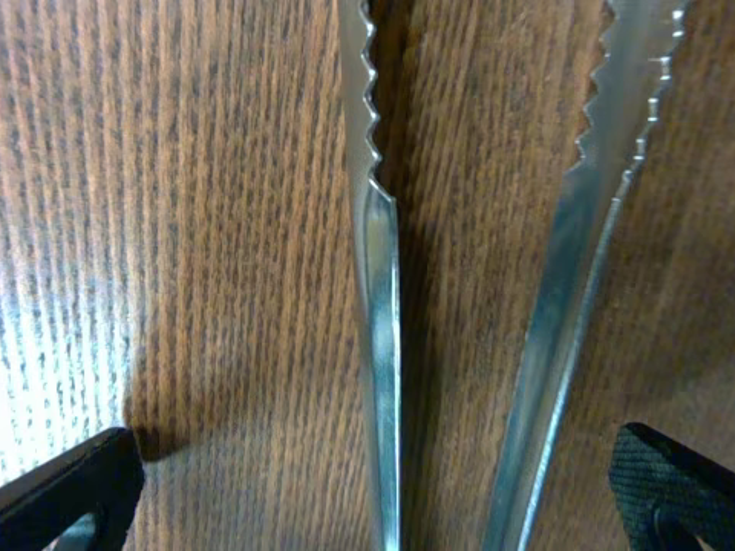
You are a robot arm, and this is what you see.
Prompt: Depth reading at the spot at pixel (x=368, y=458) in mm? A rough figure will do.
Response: 104 mm

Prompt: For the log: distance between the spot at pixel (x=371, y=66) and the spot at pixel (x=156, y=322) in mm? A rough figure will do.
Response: 57 mm

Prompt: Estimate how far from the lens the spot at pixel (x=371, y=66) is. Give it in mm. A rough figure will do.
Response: 71 mm

